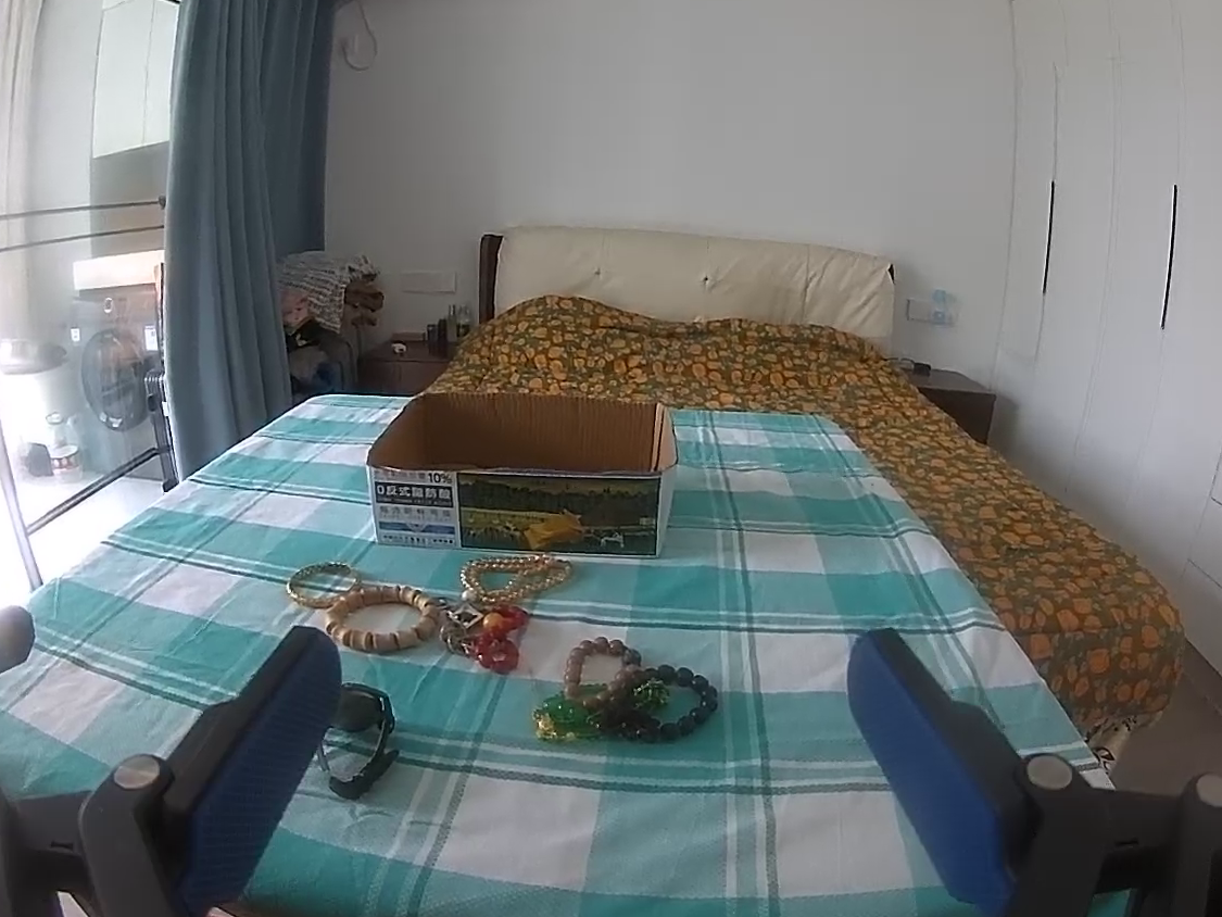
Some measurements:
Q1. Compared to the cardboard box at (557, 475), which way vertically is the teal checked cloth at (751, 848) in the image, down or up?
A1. down

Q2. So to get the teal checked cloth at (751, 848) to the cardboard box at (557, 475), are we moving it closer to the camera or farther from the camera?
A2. farther

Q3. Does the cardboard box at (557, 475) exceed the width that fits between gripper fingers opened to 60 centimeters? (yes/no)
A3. no

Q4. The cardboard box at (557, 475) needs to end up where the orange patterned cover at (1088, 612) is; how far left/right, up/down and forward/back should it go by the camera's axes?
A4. right: 94.6 centimeters / down: 28.6 centimeters / forward: 35.8 centimeters

